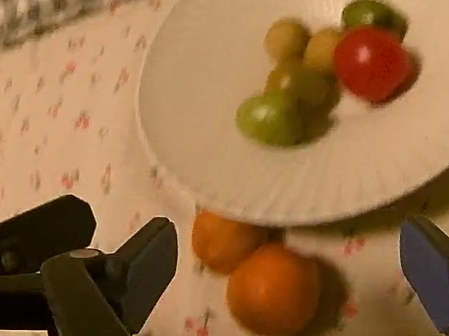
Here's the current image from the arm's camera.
The horizontal direction the orange near 274,292 must move in the image to reach the red tomato near 371,64 is right.
Toward the orange near 274,292, the red tomato near 371,64 must move in the image in this vertical direction: down.
